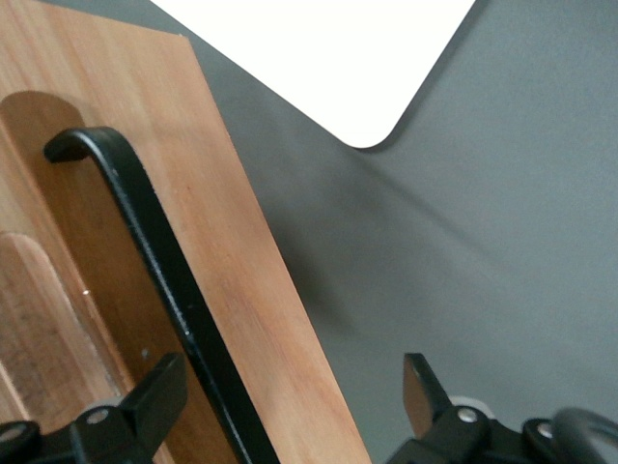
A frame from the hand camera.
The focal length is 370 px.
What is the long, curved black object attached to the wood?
It is a handle.
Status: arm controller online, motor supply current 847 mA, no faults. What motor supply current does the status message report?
The motor supply current is reported as 847 mA.
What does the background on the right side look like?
It is a plain, smooth grey surface with soft shadows on it.
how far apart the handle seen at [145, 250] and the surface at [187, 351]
3.8 centimeters
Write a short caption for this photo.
A robot gripper reaches near a wooden panel with a black handle.
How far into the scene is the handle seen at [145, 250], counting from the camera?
12.8 centimeters
